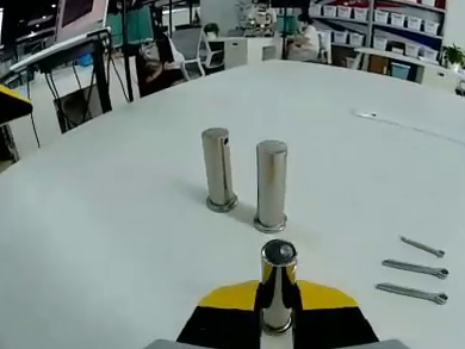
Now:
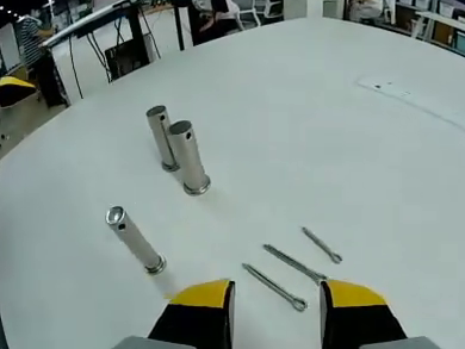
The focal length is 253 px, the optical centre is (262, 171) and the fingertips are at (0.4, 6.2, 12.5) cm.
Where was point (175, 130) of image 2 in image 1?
[268, 149]
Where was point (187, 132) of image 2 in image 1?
[284, 151]
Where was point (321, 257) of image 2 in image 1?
[428, 257]
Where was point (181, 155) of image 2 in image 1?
[269, 180]
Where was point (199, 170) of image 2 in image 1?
[281, 200]
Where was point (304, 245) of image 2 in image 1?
[410, 251]
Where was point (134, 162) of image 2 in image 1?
[170, 204]
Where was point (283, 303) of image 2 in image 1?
[426, 303]
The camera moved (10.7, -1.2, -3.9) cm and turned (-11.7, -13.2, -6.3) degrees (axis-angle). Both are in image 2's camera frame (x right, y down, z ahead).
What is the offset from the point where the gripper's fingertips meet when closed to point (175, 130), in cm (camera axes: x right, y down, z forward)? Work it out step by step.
In image 1: (268, 149)
Lens distortion: small
With the camera's turn undone = (268, 149) rotated by (11.7, 13.2, 6.3) degrees = (335, 98)
Parallax in x = 335 - 175 = 160 px
Pixels from centre = 335 - 262 = 73 px
Depth = (focal length * move right - pixels from centre * move ahead) / parallax = (253 * 10.7 - 73 * (-3.9)) / 160 = (2707.1 - (-284.7)) / 160 = 2991.8 / 160 = 18.7 cm
Right of the camera ≈ -6.8 cm
Down from the camera ≈ -3.2 cm
Offset = (right, down, depth) - fingertips = (-6.8, -3.2, 18.7) - (0.4, 6.2, 12.5) = (-7.2, -9.4, 6.2) cm
Would the fingertips close on that exact spot? no
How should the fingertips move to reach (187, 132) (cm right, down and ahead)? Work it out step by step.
In image 1: (284, 151)
Lens distortion: small
With the camera's turn undone = (284, 151) rotated by (11.7, 13.2, 6.3) degrees = (353, 101)
Parallax in x = 353 - 187 = 166 px
Pixels from centre = 353 - 262 = 91 px
Depth = (focal length * move right - pixels from centre * move ahead) / parallax = (253 * 10.7 - 91 * (-3.9)) / 166 = (2707.1 - (-354.9)) / 166 = 3062 / 166 = 18.4 cm
Right of the camera ≈ -5.7 cm
Down from the camera ≈ -2.9 cm
Offset = (right, down, depth) - fingertips = (-5.7, -2.9, 18.4) - (0.4, 6.2, 12.5) = (-6.1, -9.1, 5.9) cm
Would the fingertips close on that exact spot? no
